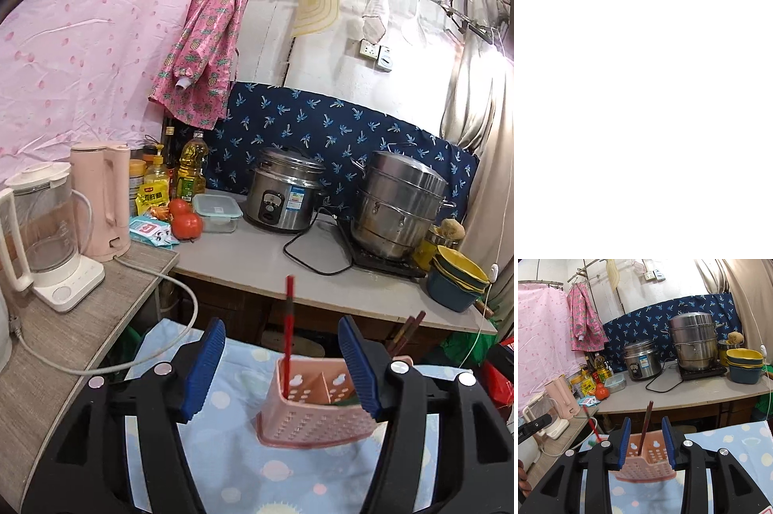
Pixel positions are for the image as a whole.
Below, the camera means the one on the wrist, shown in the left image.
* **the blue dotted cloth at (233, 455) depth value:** 0.24 metres
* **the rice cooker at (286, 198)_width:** 0.23 metres
